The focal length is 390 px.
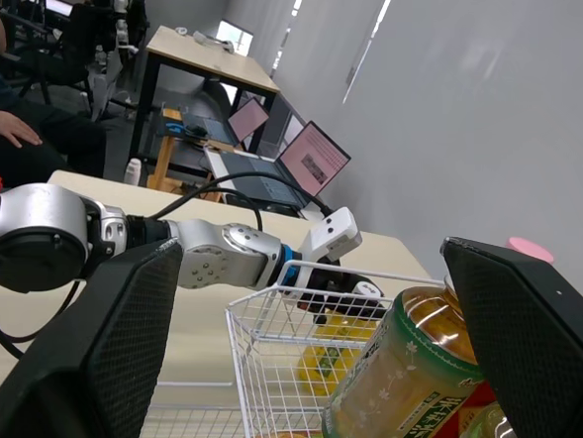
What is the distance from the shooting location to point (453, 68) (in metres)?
0.953

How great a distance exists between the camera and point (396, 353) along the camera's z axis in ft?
0.645

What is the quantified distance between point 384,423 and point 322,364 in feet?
0.845

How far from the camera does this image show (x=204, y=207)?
0.761m

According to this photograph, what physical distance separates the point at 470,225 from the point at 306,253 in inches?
23.81

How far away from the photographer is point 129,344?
66mm

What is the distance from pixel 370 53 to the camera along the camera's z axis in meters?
1.281

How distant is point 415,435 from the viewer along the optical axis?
200mm

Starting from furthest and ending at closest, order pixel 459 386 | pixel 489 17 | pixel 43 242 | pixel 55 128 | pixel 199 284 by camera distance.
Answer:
pixel 55 128, pixel 489 17, pixel 199 284, pixel 43 242, pixel 459 386

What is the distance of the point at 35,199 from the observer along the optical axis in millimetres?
266

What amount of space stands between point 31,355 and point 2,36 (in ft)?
4.876

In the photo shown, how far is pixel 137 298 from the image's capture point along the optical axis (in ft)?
0.230

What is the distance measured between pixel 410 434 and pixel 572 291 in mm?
163

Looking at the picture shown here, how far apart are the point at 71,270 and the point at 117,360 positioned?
24.9cm

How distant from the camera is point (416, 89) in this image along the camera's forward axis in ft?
3.459

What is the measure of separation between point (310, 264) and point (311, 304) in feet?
0.141

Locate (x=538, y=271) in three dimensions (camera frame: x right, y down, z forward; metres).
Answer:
(0.047, 0.010, 0.075)

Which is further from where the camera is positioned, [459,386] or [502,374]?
[459,386]

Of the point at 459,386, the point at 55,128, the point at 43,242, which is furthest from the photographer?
the point at 55,128

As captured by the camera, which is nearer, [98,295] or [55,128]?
[98,295]

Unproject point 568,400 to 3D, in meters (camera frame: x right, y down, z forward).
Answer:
(0.044, 0.029, 0.062)

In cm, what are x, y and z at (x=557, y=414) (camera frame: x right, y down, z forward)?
(4.3, 3.2, 6.4)

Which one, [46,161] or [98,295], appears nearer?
[98,295]
